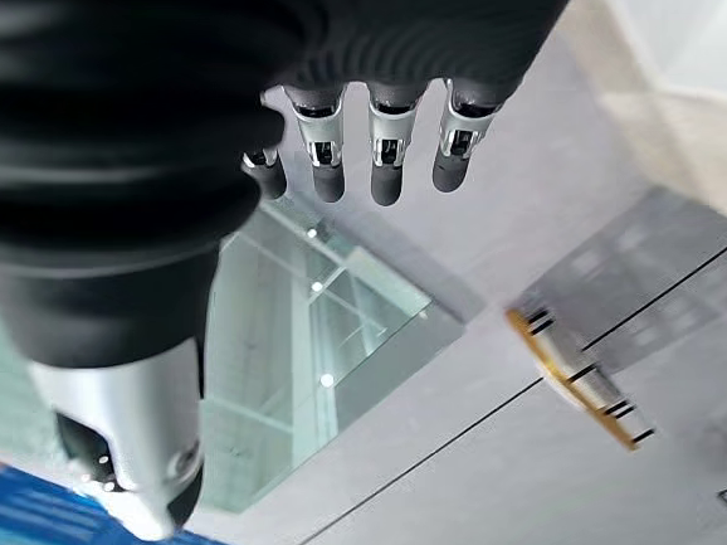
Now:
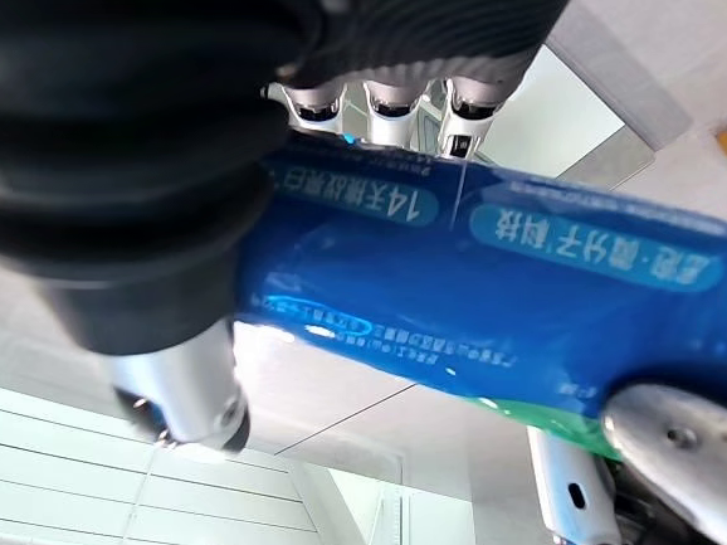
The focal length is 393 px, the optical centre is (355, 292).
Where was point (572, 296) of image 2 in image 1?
out of view
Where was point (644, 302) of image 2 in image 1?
out of view
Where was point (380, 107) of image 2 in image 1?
on the gripper
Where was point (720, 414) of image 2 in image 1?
out of view
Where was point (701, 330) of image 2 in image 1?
out of view
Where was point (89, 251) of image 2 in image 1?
on the gripper
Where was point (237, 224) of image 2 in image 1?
on the gripper
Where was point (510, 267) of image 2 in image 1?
out of view
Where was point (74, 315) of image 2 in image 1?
on the gripper
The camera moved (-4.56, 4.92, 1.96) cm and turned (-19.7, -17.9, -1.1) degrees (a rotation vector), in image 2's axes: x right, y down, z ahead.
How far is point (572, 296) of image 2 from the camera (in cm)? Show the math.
In image 1: out of view, so can't triangulate
Depth ≈ 7.8 cm
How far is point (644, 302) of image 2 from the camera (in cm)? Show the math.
In image 1: out of view, so can't triangulate
Depth ≈ 7.3 cm
